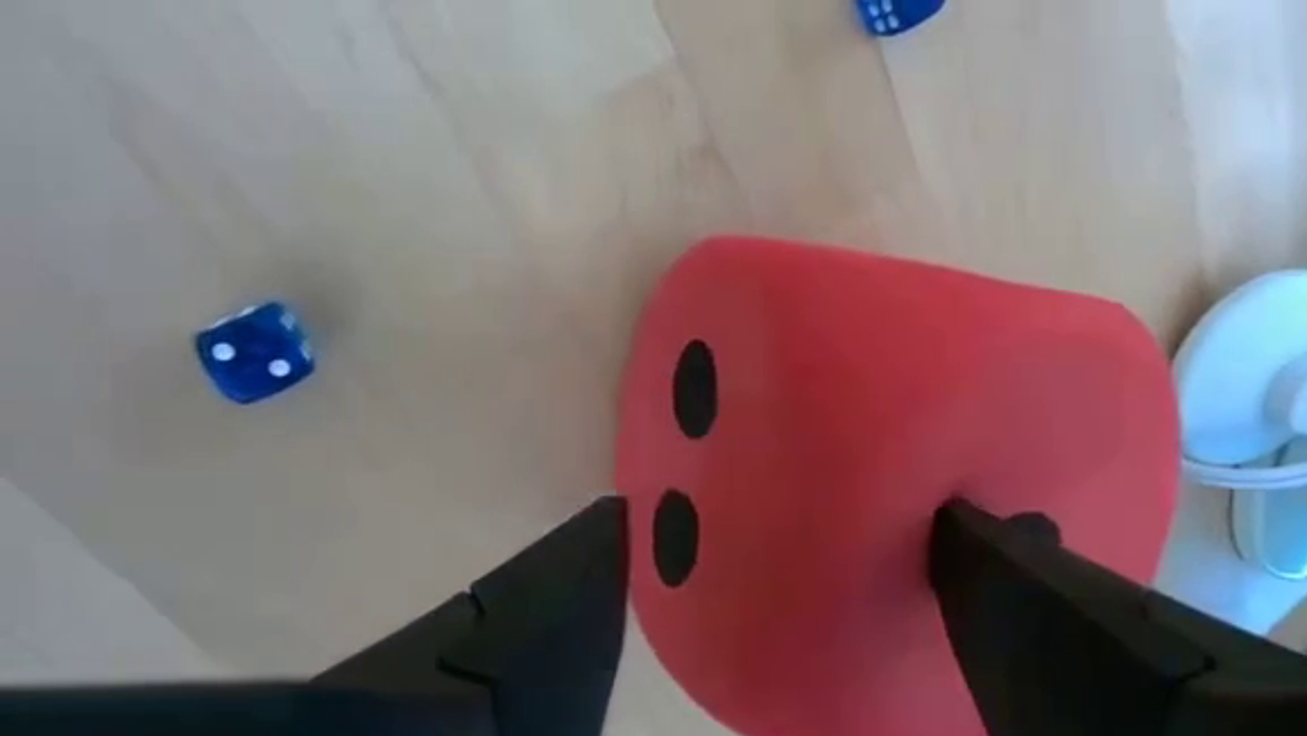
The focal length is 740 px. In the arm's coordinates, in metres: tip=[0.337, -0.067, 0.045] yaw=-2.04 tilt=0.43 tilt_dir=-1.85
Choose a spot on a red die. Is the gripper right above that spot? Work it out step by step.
Red die: pixel (907, 544)
Where the gripper would land: (791, 528)
Gap right in the picture ≈ 0.010 m
Gap up in the picture ≈ 0.002 m
Picture right, in the arm's axes = (cos(yaw), sin(yaw)) = (cos(-2.04), sin(-2.04)) = (-0.452, -0.892)
Picture up, in the arm's axes = (-sin(yaw), cos(yaw)) = (0.892, -0.452)
Move = gap right · picture right + gap up · picture up = 0.010 · (-0.452, -0.892) + 0.002 · (0.892, -0.452) = (-0.003, -0.010) m
Goal = tip + move = (0.337, -0.067) + (-0.003, -0.010) = (0.334, -0.077) m
Length of the move = √((-0.003)² + (-0.010)²) = 0.010 m
Lined up (within 0.02 m)? 0.010 < 0.02, so yes
